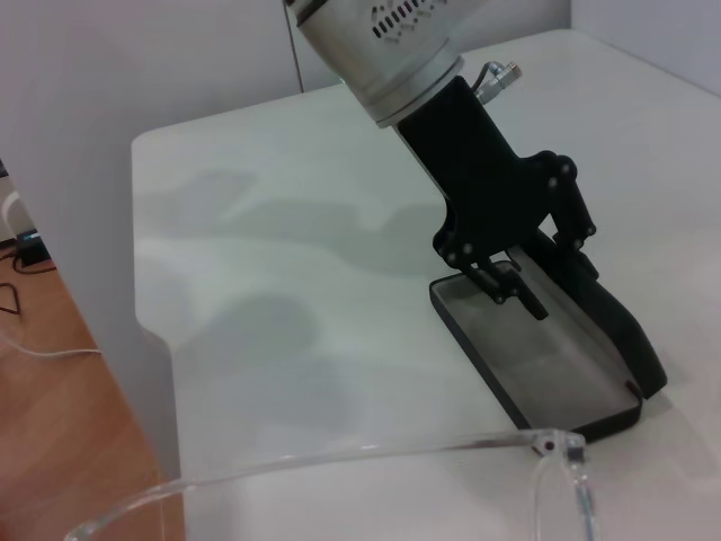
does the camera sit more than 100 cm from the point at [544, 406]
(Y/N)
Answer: N.
